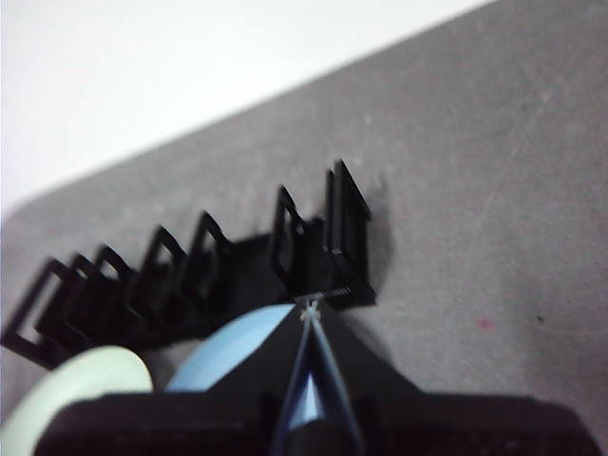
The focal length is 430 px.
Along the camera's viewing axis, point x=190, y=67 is 76 cm out.
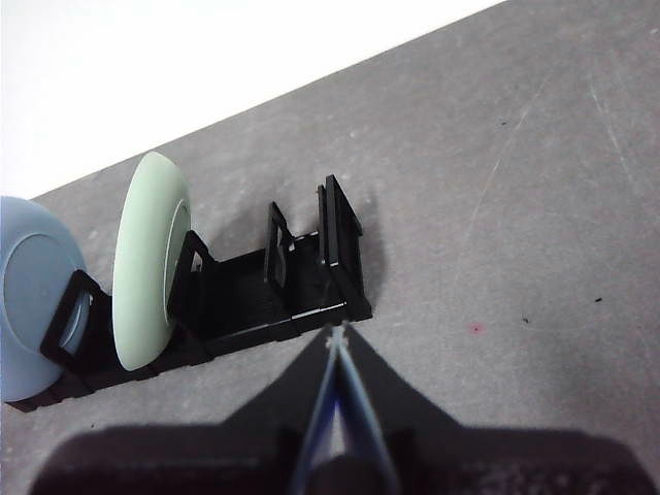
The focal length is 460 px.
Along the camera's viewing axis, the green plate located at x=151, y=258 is 36 cm out.
